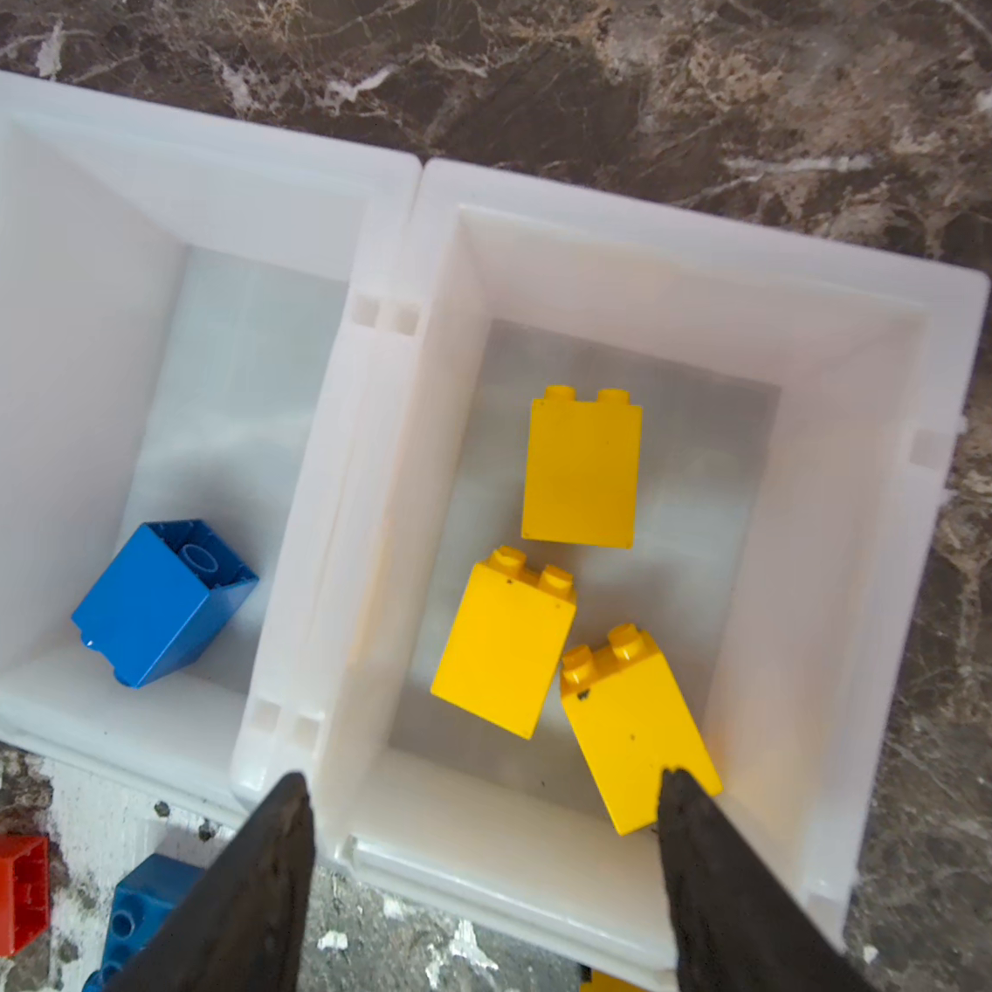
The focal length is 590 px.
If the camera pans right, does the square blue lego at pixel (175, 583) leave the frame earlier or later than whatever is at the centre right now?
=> earlier
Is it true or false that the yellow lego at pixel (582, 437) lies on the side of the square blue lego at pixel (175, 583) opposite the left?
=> true
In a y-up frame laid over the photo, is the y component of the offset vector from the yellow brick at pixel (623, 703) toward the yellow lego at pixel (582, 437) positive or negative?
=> positive
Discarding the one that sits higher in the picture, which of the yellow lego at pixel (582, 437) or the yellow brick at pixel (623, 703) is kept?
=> the yellow brick
